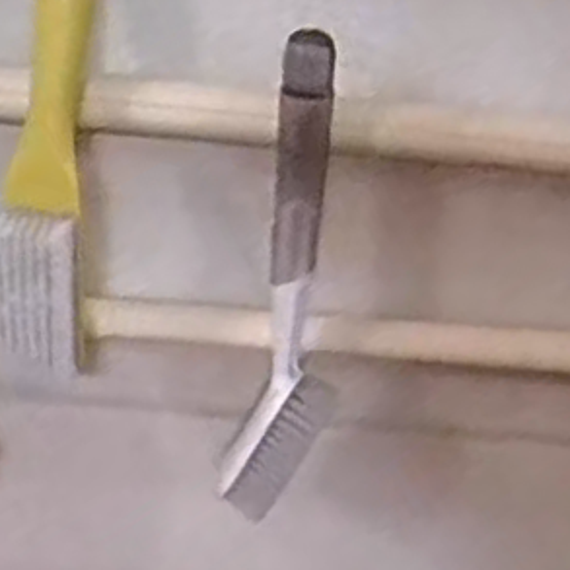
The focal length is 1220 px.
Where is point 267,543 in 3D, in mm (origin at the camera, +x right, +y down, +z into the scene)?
(-10, 153, 735)

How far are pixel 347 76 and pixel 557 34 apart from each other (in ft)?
0.32

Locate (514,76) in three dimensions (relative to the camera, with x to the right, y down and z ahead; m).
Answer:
(0.107, -0.097, 0.565)

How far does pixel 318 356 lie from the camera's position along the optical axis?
62.5 cm

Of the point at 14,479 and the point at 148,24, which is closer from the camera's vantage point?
the point at 148,24

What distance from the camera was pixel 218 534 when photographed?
72.7 centimetres

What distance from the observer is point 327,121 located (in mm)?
525

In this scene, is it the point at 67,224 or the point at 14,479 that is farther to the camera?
the point at 14,479

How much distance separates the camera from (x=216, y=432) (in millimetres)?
673

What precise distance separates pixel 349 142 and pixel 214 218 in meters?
0.09

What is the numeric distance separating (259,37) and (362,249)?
129mm

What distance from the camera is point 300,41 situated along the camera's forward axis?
1.655 ft

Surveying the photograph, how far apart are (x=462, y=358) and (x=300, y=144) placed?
158 millimetres

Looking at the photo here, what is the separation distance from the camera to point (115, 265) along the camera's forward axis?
61.0 cm

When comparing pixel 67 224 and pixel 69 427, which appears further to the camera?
pixel 69 427

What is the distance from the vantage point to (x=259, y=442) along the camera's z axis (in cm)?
58.8

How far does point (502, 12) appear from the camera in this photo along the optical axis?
1.803 feet

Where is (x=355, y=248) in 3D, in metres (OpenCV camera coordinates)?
(0.036, -0.019, 0.619)

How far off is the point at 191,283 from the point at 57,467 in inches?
6.04

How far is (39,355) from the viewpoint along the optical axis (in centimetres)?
54.2

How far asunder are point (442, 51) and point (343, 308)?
0.15m
